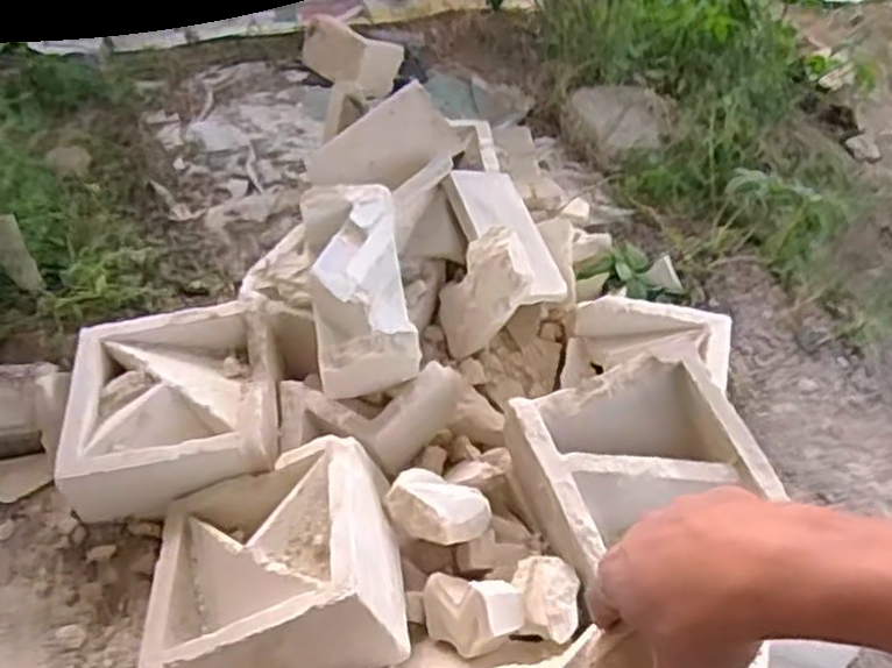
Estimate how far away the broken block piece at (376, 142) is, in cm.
108.8
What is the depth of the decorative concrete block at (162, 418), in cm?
89.0
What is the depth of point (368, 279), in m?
0.850
